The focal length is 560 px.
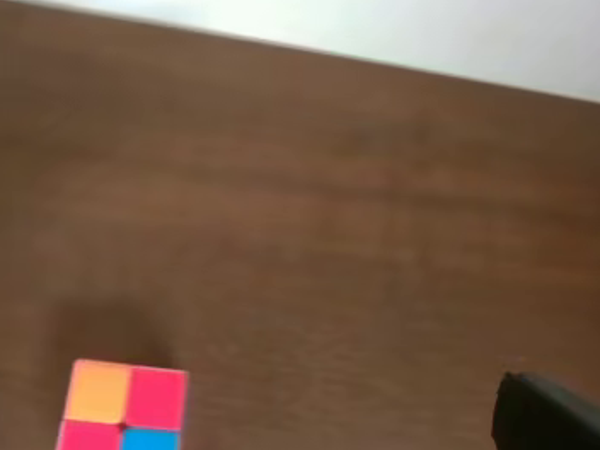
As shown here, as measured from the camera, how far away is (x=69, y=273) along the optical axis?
0.293 metres

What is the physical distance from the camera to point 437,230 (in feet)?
1.160

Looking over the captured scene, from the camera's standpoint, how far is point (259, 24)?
36.9 cm

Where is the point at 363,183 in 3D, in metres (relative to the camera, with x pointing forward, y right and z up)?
(0.355, 0.039, 0.027)

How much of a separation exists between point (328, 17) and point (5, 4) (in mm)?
218

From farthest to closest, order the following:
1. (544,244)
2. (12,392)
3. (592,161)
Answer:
(592,161) → (544,244) → (12,392)

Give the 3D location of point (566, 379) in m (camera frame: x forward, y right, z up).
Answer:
(0.336, 0.151, -0.088)

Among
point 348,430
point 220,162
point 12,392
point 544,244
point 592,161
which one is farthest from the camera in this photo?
point 592,161

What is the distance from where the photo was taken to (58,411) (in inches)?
10.57

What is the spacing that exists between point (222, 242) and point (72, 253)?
8.4 cm

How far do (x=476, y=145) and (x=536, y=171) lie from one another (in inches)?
1.71

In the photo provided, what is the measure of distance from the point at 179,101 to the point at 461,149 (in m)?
0.190

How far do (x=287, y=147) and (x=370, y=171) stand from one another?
5.6 cm

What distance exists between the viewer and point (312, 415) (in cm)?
29.6

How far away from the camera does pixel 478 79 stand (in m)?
0.408

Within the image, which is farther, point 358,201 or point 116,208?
point 358,201

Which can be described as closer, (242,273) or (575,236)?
(242,273)

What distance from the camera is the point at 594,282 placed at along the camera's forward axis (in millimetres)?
365

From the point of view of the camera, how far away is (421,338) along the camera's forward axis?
12.80 inches

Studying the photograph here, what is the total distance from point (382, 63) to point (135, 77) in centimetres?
17.3

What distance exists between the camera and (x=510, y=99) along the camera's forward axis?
1.337ft

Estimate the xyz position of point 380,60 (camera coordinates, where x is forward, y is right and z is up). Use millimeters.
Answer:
(395, 57, 117)

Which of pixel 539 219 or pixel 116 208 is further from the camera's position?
pixel 539 219
